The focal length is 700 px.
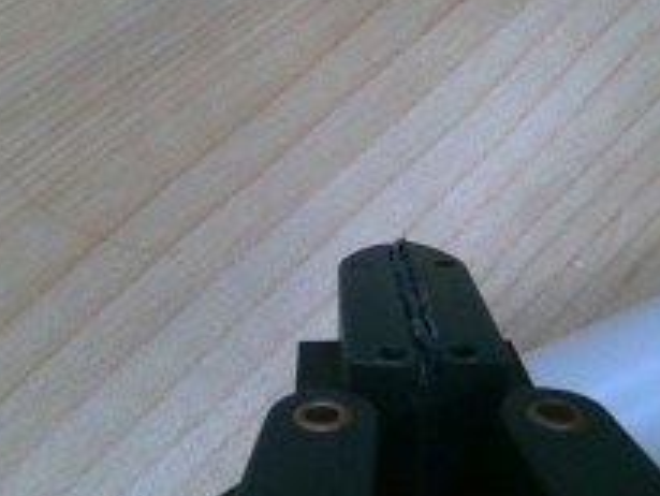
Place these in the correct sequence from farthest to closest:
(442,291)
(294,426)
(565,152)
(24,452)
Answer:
1. (565,152)
2. (24,452)
3. (442,291)
4. (294,426)

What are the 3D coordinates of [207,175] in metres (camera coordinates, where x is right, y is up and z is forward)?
(-0.024, 0.014, 0.139)

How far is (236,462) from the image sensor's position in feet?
0.395

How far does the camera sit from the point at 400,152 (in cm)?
14.1

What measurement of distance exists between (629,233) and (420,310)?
0.066 metres

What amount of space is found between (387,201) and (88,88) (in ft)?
0.219

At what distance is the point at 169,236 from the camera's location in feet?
0.442

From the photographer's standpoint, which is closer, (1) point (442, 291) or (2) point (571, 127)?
(1) point (442, 291)

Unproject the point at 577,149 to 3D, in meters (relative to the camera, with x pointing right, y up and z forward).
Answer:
(0.050, 0.020, 0.141)

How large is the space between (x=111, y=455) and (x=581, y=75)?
0.119 metres

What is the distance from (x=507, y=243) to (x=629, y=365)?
1.32 inches

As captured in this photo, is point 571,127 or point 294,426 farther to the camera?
point 571,127

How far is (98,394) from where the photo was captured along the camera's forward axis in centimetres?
12.4

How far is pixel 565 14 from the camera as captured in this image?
0.500 ft

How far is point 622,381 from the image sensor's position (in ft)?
0.358

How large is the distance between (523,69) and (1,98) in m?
0.109

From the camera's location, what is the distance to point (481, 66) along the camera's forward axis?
0.485 feet

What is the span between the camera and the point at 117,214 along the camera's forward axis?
13.6cm

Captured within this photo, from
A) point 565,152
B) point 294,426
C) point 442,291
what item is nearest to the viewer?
point 294,426

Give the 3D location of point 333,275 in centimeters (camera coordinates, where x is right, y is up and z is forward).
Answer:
(0.1, -0.5, 13.2)

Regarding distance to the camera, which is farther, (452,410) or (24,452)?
(24,452)

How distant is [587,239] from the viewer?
13.5cm

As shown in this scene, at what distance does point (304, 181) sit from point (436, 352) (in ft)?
0.219
